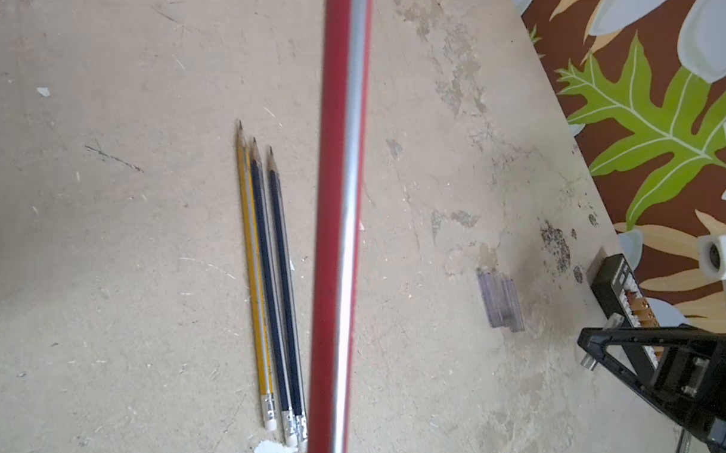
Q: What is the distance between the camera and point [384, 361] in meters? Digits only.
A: 0.287
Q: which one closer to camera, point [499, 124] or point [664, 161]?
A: point [499, 124]
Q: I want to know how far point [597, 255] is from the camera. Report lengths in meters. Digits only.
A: 0.534
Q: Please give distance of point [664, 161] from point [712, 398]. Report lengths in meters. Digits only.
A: 0.378
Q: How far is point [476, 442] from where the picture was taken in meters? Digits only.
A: 0.318
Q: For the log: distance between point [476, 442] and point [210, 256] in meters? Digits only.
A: 0.248
